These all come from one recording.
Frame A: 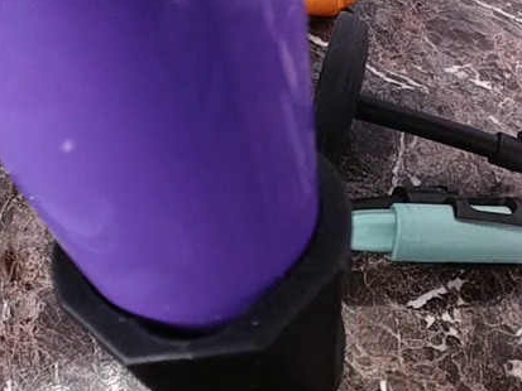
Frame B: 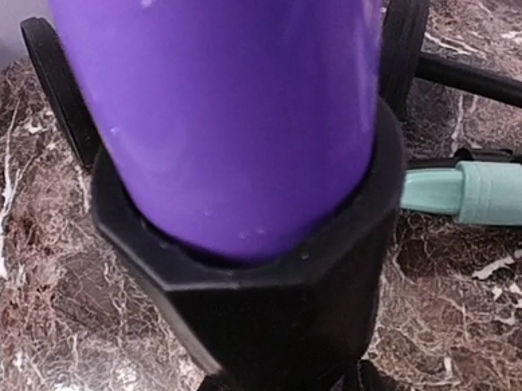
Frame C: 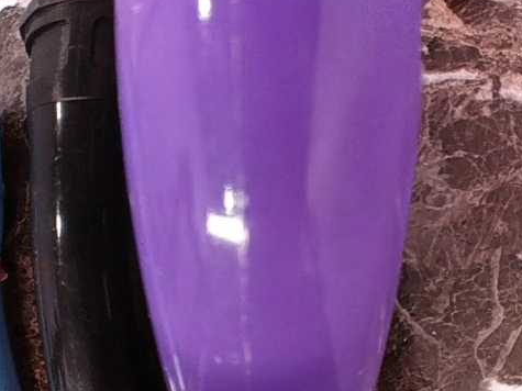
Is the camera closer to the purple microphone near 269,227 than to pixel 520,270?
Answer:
Yes
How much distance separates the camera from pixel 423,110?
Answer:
It's roughly 11 cm from the lens.
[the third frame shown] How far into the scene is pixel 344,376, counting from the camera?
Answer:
About 6 cm.
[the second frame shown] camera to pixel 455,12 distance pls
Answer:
35 cm or so.
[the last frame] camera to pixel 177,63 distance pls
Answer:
The camera is 5 cm from pixel 177,63.
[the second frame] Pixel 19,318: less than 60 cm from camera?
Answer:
Yes
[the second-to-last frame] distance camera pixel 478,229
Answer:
Its depth is about 24 cm.
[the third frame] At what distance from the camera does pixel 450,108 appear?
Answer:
I'd estimate 11 cm.
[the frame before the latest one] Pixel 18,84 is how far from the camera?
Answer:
I'd estimate 42 cm.
